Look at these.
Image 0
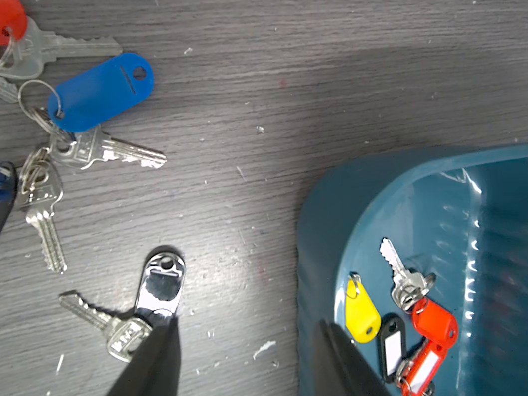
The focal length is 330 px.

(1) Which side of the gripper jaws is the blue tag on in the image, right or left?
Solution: left
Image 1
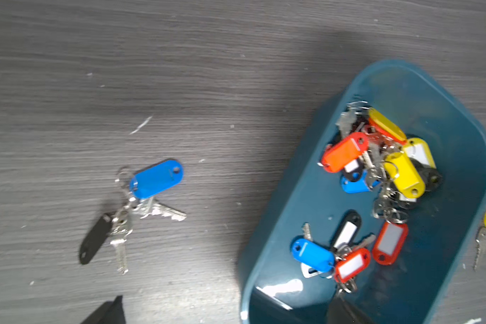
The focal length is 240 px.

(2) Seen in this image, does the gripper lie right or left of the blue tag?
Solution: right
